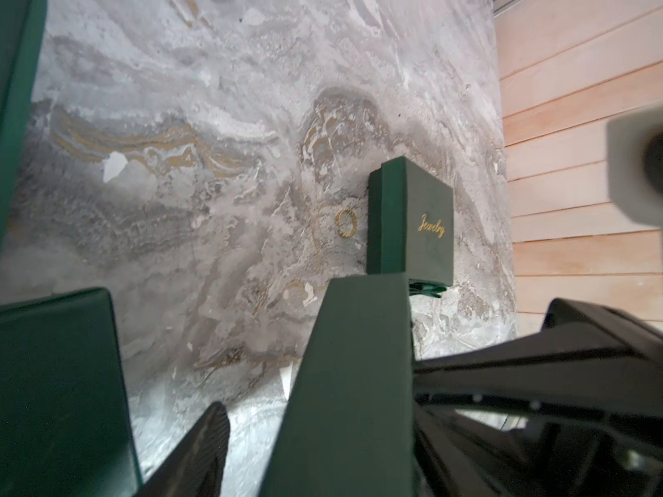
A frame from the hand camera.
Q: How far ahead of your fingertips is the green box at (409,233), counting only the way the gripper faces? Measure in cm. Digits only.
A: 12.0
Q: Could you tell me the side and height adjustment to line the gripper up with the small white scrap at (117,161)? Measure in cm. Digits only. Positive means right and down.
A: -7.9, -6.9
Q: In end-effector terms, how much left/right and up/down until the tool tip points at the green box at (409,233)? Measure in cm. Digits only. Use signs: + is right and down.
A: +6.9, -1.1
Q: By how much should the gripper move forward to bring its tips level with the small white scrap at (117,161)? Measure in cm. Digits only.
A: 5.4
